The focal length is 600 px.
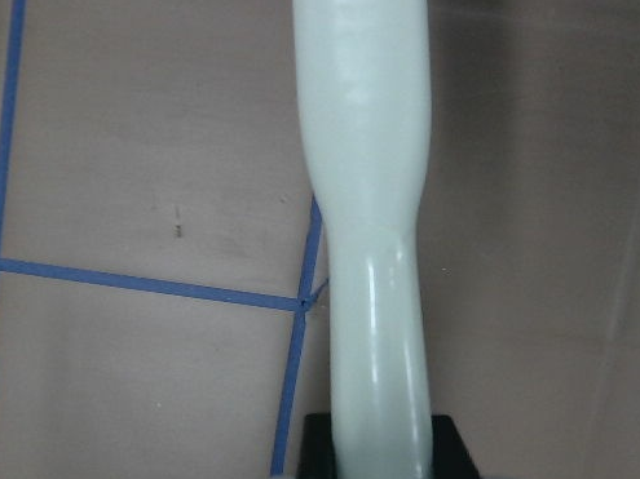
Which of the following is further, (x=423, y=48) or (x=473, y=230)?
(x=473, y=230)

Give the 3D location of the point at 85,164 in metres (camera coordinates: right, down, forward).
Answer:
(-0.176, -0.056, 0.457)

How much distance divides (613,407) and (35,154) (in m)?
0.48

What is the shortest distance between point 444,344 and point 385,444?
1.079 feet

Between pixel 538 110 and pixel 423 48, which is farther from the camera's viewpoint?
pixel 538 110

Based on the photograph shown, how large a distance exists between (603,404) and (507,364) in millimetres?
82

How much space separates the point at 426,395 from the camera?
149 millimetres

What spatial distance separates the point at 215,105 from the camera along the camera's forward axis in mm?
448

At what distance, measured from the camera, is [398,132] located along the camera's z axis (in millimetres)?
161

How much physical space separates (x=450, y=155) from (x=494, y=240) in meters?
0.07

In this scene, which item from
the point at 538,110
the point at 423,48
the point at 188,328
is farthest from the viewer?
the point at 188,328

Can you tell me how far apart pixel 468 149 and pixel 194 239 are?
0.713 feet

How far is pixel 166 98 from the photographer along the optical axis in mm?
450

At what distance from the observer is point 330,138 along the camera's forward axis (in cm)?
16.5

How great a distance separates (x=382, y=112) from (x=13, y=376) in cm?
43.1

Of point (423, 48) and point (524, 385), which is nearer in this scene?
point (423, 48)

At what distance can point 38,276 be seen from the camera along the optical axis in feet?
1.54

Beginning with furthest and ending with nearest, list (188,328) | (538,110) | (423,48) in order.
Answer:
(188,328) → (538,110) → (423,48)

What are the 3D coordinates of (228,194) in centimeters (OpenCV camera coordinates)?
(-6.9, -3.4, 45.5)

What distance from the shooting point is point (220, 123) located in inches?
17.70

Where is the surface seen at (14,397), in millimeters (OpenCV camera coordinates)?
(-240, 124, 480)

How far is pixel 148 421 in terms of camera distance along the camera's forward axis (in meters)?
0.48

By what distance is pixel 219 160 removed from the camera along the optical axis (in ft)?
1.49
